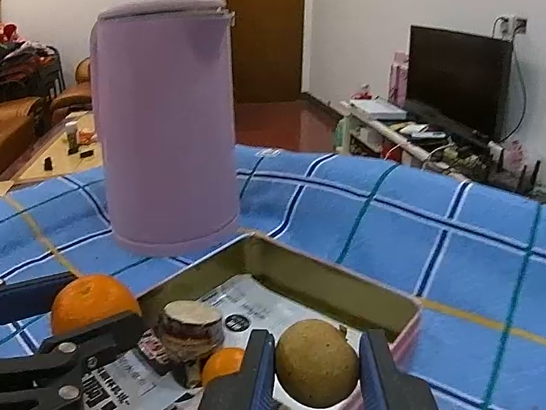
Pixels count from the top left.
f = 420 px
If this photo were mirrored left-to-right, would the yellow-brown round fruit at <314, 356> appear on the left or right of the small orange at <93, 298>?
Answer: Left.
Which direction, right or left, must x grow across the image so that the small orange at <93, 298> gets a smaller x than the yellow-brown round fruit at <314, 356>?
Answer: Right.
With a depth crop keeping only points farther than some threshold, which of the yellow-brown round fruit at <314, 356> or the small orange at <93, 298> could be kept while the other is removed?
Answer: The small orange.
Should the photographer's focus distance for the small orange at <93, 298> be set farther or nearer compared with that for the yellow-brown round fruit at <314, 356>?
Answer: Farther.
